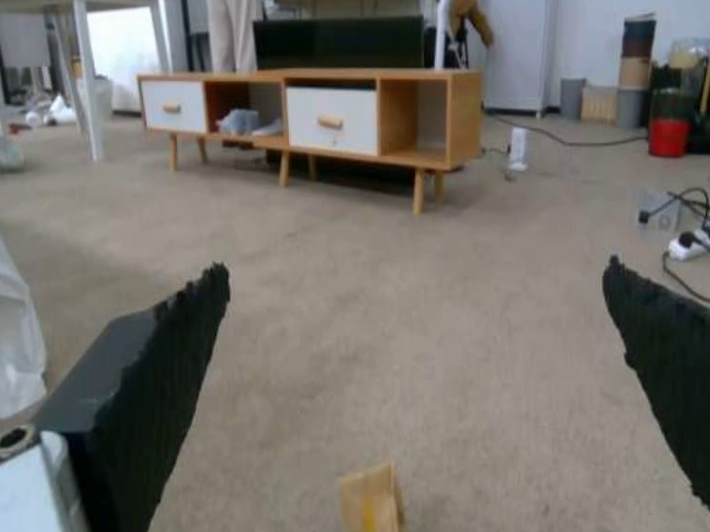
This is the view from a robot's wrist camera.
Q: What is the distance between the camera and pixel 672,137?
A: About 2.47 m
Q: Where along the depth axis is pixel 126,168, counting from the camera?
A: About 2.64 m
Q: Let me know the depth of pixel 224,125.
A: About 2.28 m
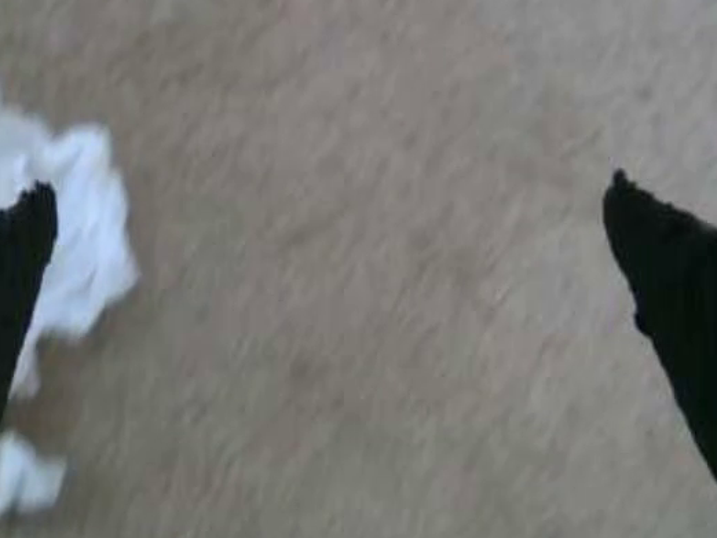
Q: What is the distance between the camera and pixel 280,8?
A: About 0.28 m
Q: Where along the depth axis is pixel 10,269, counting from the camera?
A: About 0.10 m
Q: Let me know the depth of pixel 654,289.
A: About 0.12 m
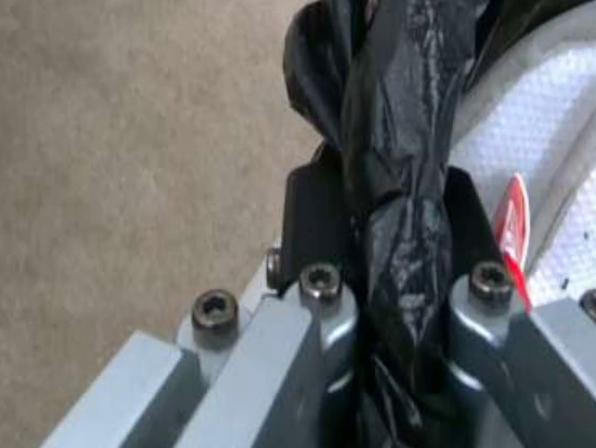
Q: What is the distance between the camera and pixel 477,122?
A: About 0.19 m
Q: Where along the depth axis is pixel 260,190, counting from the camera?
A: About 0.77 m
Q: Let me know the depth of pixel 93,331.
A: About 0.58 m
